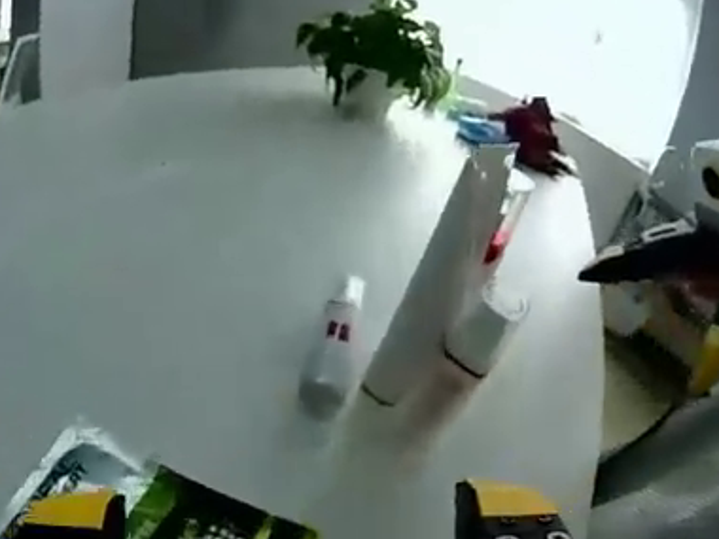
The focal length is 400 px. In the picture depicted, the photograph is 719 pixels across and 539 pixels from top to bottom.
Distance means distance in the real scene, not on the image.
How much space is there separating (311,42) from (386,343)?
95.3 cm

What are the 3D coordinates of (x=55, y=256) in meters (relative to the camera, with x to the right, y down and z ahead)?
(-0.274, -0.018, 0.289)

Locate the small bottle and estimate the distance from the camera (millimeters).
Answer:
(332, 341), 266 millimeters

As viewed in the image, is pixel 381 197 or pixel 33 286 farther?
pixel 381 197

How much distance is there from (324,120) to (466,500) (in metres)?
0.84

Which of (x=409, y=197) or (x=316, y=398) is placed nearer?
(x=316, y=398)

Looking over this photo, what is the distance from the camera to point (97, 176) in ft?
1.39

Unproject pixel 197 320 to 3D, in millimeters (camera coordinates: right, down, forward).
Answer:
(-121, 38, 281)

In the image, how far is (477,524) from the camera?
80 mm

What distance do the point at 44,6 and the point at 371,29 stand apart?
226.9cm

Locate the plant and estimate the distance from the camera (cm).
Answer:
(381, 42), 82.4 cm

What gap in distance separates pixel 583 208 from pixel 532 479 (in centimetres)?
87.5

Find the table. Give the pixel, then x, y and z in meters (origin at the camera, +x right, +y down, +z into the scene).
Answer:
(40, 269), at (-0.276, -0.006, 0.270)

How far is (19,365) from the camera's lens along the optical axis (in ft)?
0.64

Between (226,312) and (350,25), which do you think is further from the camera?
(350,25)

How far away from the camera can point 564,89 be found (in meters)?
1.92

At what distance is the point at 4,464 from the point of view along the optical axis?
0.14 m

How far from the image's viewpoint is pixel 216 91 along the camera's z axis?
0.89m

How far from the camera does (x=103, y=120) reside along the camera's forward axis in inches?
23.60

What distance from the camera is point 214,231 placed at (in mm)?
382
